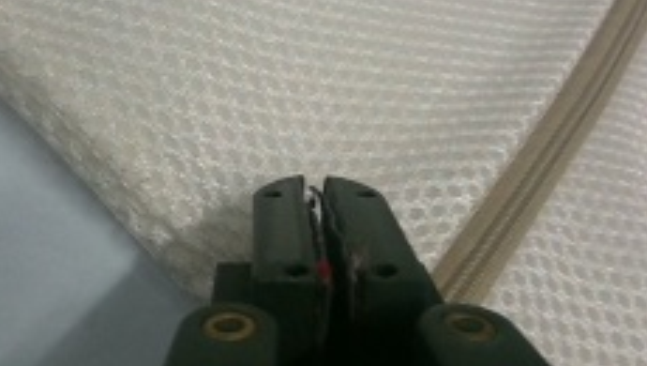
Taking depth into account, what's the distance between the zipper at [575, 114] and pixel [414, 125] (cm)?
4.4 centimetres
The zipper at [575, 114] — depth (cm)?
14.8 centimetres
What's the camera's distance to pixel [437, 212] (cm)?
11.7 centimetres
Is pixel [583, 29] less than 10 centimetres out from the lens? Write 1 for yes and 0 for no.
0
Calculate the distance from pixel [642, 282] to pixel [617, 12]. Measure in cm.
7.5 centimetres
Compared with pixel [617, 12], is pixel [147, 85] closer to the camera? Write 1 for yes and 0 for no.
1
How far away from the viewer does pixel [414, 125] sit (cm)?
12.7 centimetres
